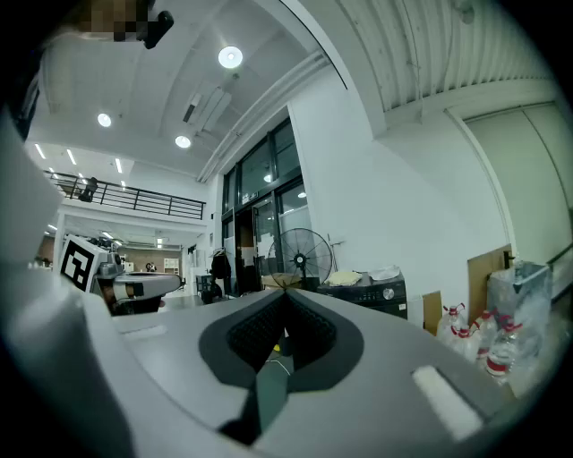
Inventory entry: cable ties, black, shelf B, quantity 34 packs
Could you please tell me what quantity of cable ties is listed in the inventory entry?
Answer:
The entry lists 34 packs of cable ties.
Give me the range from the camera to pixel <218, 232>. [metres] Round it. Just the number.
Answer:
4.4
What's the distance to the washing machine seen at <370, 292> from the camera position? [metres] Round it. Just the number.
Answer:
0.7
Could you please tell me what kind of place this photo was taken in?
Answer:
A large indoor workspace
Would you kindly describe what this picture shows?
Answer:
A wide-angle view past a gripper's dark jaws shows a high-ceilinged white room with a large fan, a dark appliance against the wall, and clear plastic bottles with red caps on the right.
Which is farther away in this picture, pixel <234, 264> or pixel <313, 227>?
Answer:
pixel <234, 264>
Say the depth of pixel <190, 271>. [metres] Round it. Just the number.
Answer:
4.4
